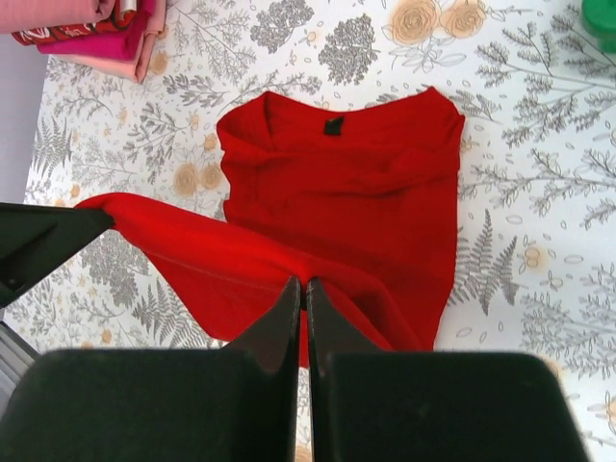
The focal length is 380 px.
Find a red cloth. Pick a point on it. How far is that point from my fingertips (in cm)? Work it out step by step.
Where the fingertips would meet: at (304, 284), depth ≈ 14.9 cm
Red cloth: at (351, 209), depth ≈ 32.8 cm
Forward = object depth - fingertip depth = 32.8 - 14.9 = 17.9 cm
Right of the fingertips ≈ 3.9 cm
Down from the fingertips ≈ -4.2 cm
Distance = √(forward² + right² + down²) = √(17.9² + 3.9² + (-4.2)²) = 18.8 cm
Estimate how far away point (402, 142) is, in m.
0.310
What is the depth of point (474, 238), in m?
0.285
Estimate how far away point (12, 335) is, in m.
0.641
